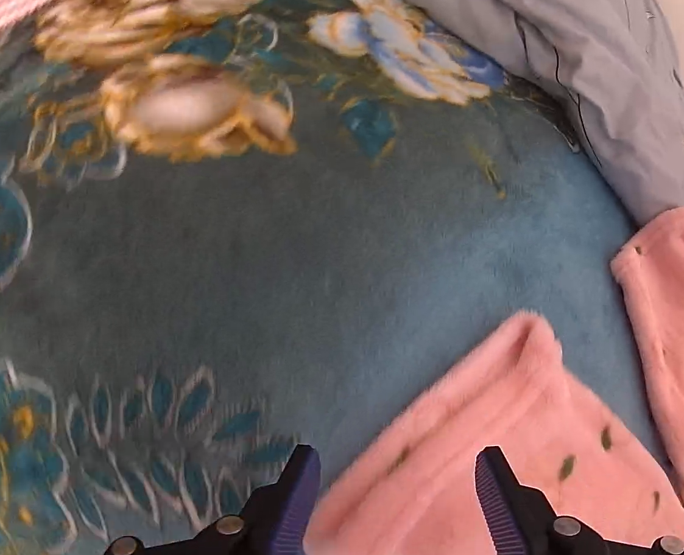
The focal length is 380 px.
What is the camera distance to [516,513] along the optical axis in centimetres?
6.8

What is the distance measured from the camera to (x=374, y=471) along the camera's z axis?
0.458ft

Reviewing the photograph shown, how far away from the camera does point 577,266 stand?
234 mm

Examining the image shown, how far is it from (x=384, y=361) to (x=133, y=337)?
0.362 feet

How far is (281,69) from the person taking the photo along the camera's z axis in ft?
0.740

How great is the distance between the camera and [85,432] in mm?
113

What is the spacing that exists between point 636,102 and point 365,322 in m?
0.324

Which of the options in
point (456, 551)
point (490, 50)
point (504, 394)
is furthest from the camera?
point (490, 50)

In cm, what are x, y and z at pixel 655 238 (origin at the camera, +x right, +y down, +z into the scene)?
(28.2, -5.3, 25.4)

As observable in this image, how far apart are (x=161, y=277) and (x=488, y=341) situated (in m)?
0.161

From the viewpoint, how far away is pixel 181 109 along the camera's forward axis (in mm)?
190

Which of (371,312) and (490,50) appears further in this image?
(490,50)

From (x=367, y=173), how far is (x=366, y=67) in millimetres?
113

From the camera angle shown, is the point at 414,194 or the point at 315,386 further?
the point at 414,194

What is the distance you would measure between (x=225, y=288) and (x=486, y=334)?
0.133 m

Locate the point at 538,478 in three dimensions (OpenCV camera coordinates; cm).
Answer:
(10.3, 10.3, 15.5)

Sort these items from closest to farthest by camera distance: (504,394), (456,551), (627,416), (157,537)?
1. (157,537)
2. (456,551)
3. (504,394)
4. (627,416)

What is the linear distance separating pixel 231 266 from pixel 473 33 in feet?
1.093

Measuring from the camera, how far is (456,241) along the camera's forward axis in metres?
0.205

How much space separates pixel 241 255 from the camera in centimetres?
16.4

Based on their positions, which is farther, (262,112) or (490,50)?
(490,50)

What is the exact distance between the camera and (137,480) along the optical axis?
4.42 inches

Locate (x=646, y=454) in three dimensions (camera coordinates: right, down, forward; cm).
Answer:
(21.7, 11.7, 17.8)
